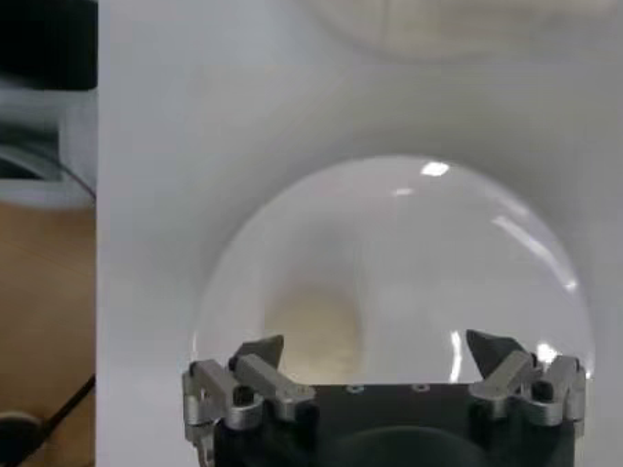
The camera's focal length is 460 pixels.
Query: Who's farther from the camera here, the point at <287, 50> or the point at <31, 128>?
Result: the point at <31, 128>
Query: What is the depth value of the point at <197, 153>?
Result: 370 mm
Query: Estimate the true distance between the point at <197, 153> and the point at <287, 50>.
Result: 109 mm
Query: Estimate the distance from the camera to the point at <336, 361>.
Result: 361 mm
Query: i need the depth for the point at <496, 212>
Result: 342 mm
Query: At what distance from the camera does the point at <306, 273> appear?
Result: 357 mm
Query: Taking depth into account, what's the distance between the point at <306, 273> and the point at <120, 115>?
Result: 192 mm
